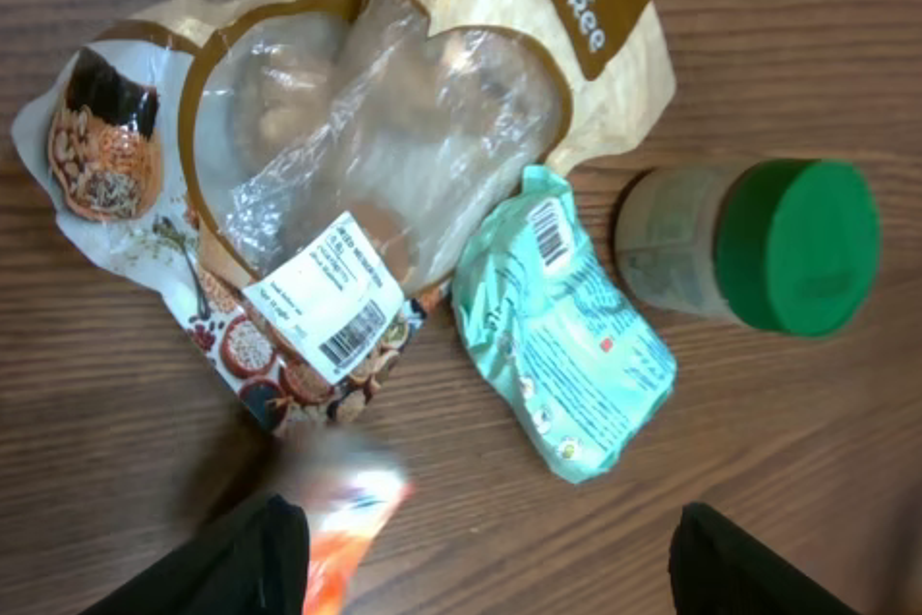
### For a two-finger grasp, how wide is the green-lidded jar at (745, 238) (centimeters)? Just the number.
6.0

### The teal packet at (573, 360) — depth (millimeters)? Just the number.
255

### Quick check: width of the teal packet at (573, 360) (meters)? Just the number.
0.069

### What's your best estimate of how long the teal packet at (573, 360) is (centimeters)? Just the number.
11.2

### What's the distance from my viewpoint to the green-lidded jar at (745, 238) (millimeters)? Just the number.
222

